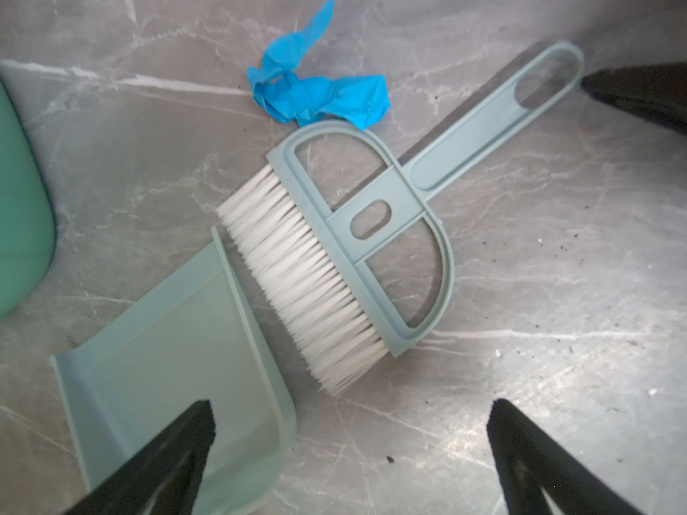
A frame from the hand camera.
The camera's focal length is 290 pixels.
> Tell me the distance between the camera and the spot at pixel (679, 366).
4.4 inches.
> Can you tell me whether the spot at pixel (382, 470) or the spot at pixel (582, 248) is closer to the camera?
The spot at pixel (582, 248).
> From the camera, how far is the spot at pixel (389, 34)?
5.3 inches.
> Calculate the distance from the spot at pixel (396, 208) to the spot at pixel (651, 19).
4.8 inches.
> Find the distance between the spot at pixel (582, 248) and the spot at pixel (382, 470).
5.1 inches.
